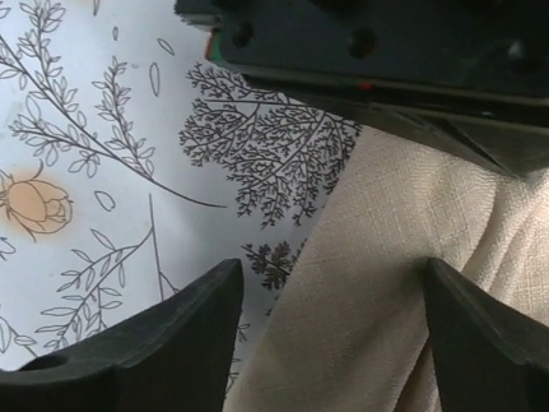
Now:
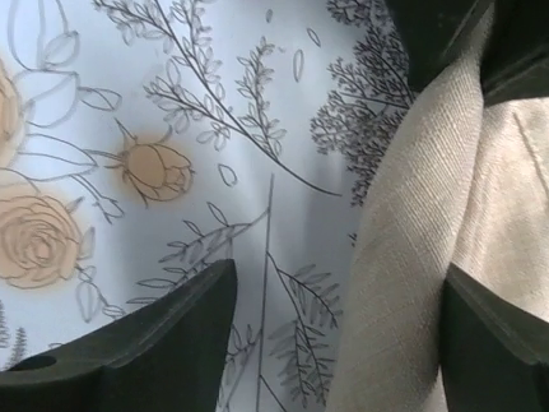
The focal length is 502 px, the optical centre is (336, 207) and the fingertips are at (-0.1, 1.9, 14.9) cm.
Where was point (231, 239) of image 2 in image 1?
[121, 262]
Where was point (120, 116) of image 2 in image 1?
out of view
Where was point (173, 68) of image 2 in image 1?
[32, 103]
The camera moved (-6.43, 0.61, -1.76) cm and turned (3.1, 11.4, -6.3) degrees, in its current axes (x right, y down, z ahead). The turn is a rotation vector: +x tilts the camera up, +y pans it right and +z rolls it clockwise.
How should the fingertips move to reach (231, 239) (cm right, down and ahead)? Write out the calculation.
Match in image 1: (121, 262)
Lens distortion: small
Without the rotation = (121, 262) rotated by (-3.1, -11.4, 6.3) degrees = (-19, 265)
Disparity in x = -19 - 231 = -250 px
Pixels from centre = -19 - 336 = -355 px
Depth = (focal length * move right - pixels from centre * move ahead) / disparity = (502 * (-6.43) - (-355) * (-1.76)) / (-250) = (-3227.86 - 624.8) / (-250) = -3852.66 / (-250) = 15.4 cm
Right of the camera = (x - centre x) * depth / focal length = (231 - 336) * 15.4 / 502 = -3.2 cm
Down from the camera = (y - centre y) * depth / focal length = (239 - 207) * 15.4 / 502 = 1.0 cm
From the fingertips = (right, down, depth) - fingertips = (-3.2, 1.0, 15.4) - (-0.1, 1.9, 14.9) = (-3.1, -0.9, 0.5) cm
Between the fingers? maybe
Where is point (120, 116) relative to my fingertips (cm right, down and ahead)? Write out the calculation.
Match in image 1: out of view, so can't triangulate
Estimated depth: about 14.1 cm
Right of the camera = (x - centre x) * depth / focal length = (120 - 336) * 14.1 / 502 = -6.1 cm
Down from the camera = (y - centre y) * depth / focal length = (116 - 207) * 14.1 / 502 = -2.6 cm
From the fingertips = (right, down, depth) - fingertips = (-6.1, -2.6, 14.1) - (-0.1, 1.9, 14.9) = (-6.0, -4.5, -0.8) cm
Between the fingers? no
